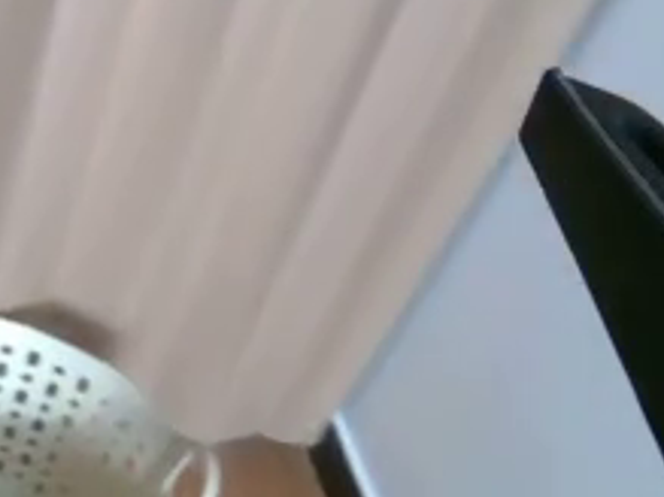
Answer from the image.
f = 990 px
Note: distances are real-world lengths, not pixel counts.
I'm wondering how far pixel (523, 295) is from pixel (523, 46). No need to be exact. Tell me briefly.
Answer: Roughly 278 mm in a straight line.
In three-dimensional space, how far apart are pixel (480, 428) and pixel (559, 286)? No need to be exact. Tell me briefly.
Answer: Straight line: 202 mm.
What's the depth of pixel (523, 46) in this frame? No need to be exact. Tell me briefly.
Answer: Looks like 1162 mm.
For this image, determine the depth of pixel (432, 277). No need to be exact. Answer in a sentence.
Answer: I'd estimate 1274 mm.
How far is pixel (350, 328) from me, looking through this camera? No need to be exact. Answer in a sentence.
Answer: Pixel (350, 328) sits about 1434 mm away.
In this picture, how far from the camera is pixel (559, 286)? No need to be exact. Tell me briefly.
Answer: Roughly 1104 mm from the viewpoint.
Give me the direct distance from pixel (350, 328) to pixel (432, 277). No need to be exact. Tell me briefly.
Answer: Around 202 mm.
Tell me the distance from the viewpoint to pixel (513, 346). No need to be exact. Tell me briefly.
Answer: 1156 mm from the camera.
